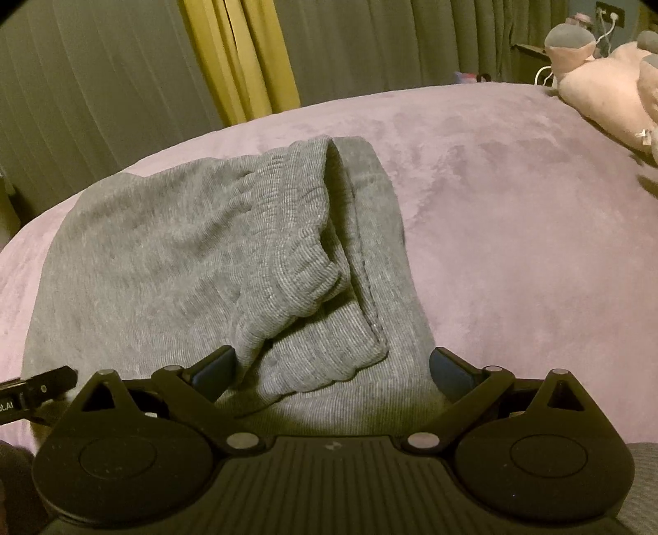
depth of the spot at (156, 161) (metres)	0.440
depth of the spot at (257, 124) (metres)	0.447
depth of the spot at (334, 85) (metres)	1.008
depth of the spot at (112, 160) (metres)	1.008
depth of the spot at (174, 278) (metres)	0.182
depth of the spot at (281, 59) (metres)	0.905
